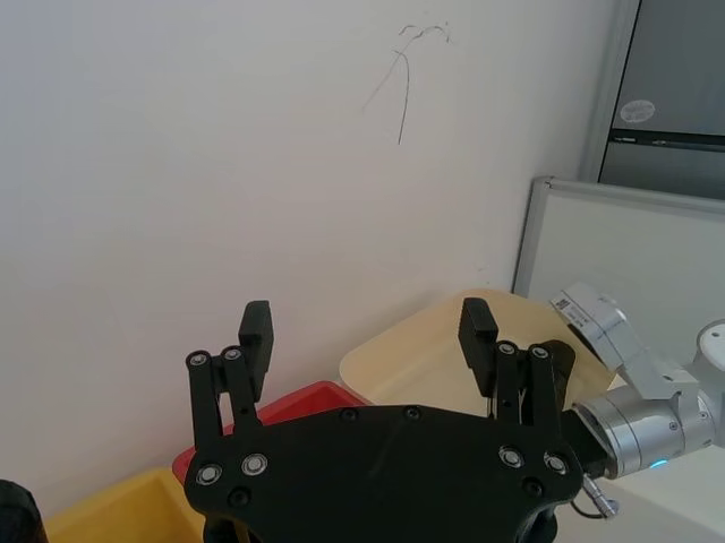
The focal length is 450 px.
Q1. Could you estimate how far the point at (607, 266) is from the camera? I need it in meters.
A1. 0.809 meters or so.

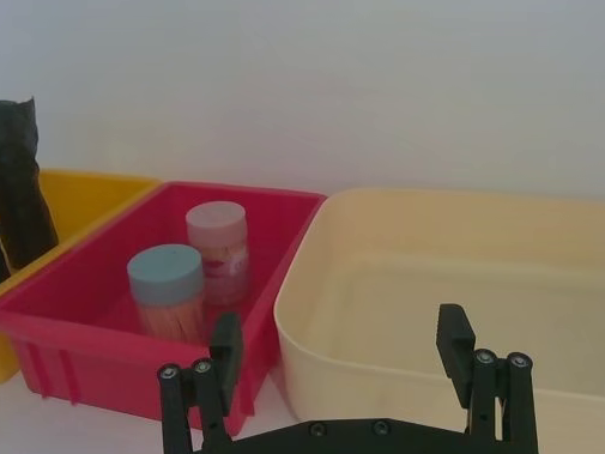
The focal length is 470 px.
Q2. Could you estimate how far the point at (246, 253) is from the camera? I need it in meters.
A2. 0.413 meters or so.

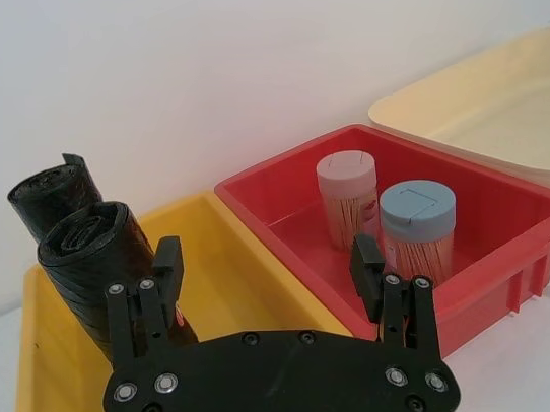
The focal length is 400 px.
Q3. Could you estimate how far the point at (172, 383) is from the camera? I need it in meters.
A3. 0.106 meters or so.

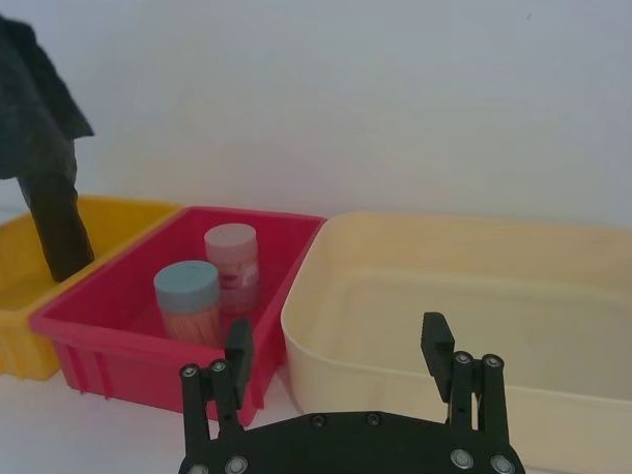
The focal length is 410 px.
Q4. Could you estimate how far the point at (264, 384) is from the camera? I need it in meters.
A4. 0.322 meters or so.

